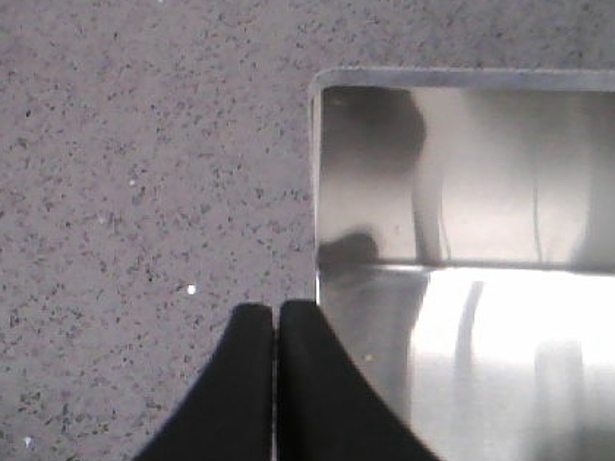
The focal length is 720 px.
The range from the camera to pixel <6, 428> is eleven inches.
The distance separating pixel <66, 46> and pixel <62, 163> is roughly three inches.
Along the camera's viewing axis, pixel <88, 384> is eleven inches out.
When pixel <122, 211> and pixel <66, 46> are compared by camera distance, the farther is pixel <66, 46>.
